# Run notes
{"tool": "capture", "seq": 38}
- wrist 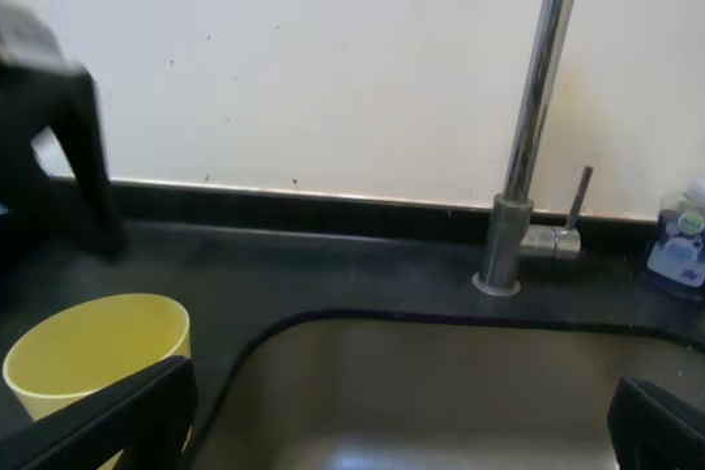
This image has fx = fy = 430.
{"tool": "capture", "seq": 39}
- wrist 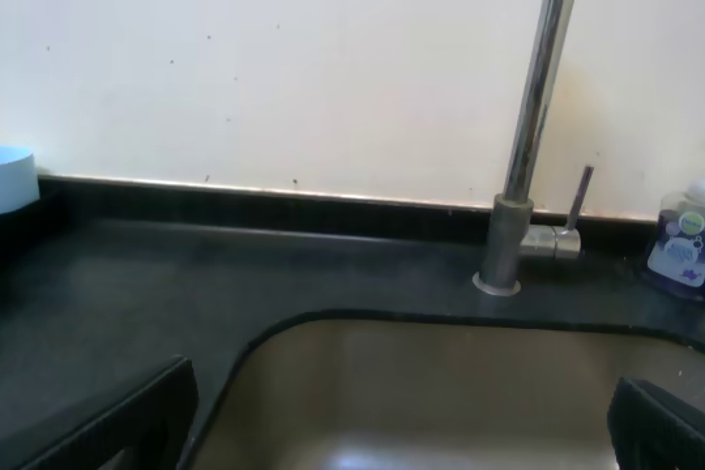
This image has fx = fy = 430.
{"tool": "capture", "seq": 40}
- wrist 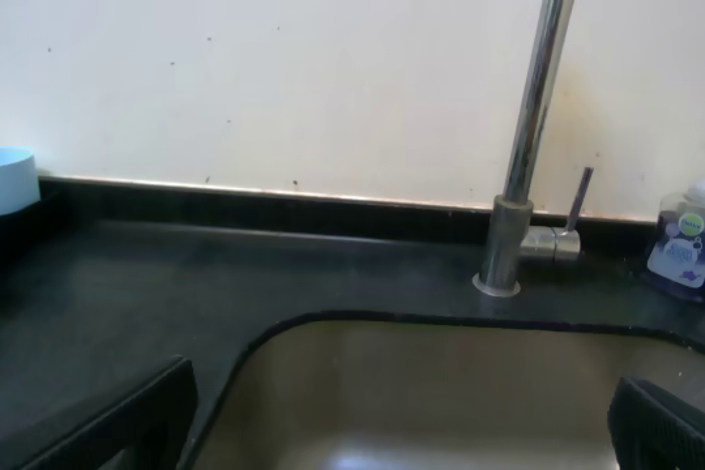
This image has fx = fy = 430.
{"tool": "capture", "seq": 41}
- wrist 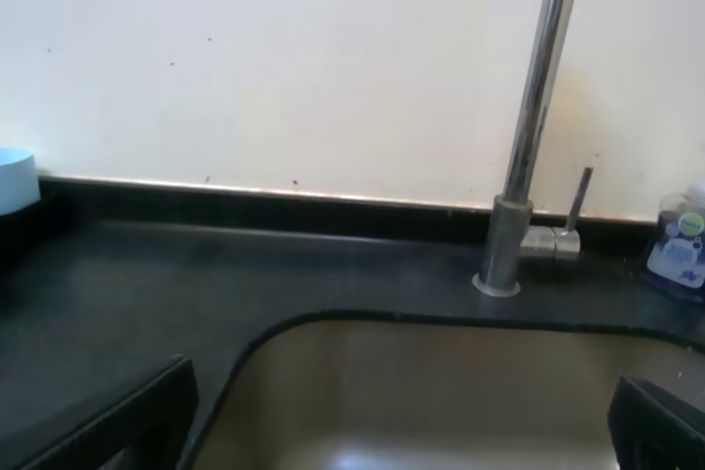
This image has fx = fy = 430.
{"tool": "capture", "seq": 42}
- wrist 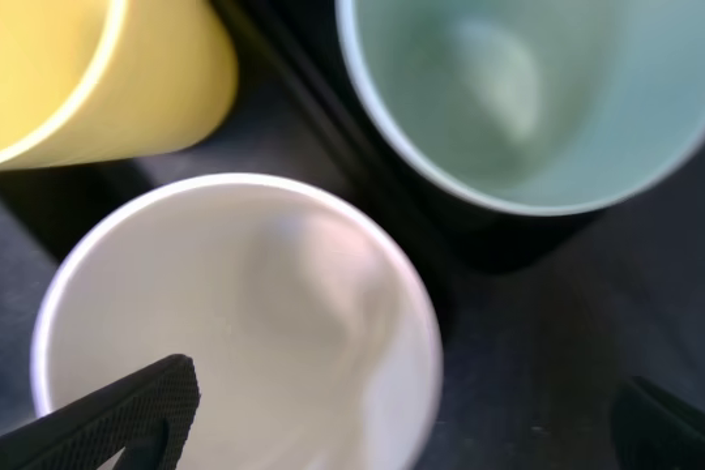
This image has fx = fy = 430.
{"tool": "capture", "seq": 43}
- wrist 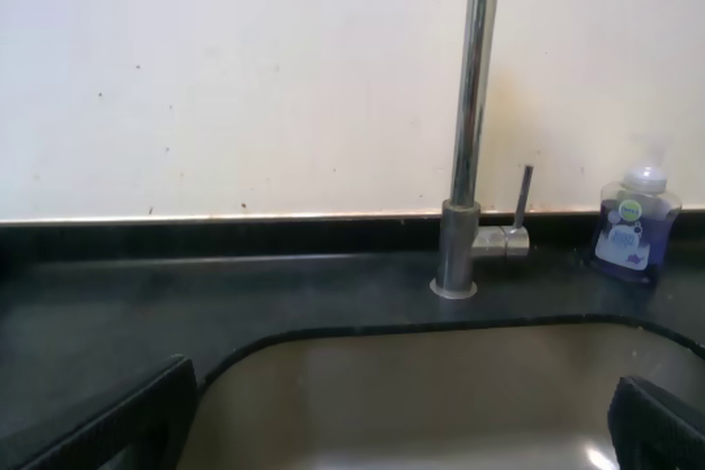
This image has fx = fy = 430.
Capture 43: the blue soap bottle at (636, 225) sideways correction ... 9.5 in right.
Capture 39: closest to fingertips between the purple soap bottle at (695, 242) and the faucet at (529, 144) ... The faucet.
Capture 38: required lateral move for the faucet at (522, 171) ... Right.
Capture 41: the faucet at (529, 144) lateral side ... Right.
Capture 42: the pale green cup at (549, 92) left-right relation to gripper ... Right.
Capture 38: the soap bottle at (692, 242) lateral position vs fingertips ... 11.3 in right.
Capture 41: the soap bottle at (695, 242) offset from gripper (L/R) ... 11.4 in right.
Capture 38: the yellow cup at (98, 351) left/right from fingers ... 7.1 in left.
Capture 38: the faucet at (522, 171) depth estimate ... 14.8 in.
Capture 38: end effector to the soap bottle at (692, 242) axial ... 12.3 in.
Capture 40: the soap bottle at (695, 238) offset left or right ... 11.3 in right.
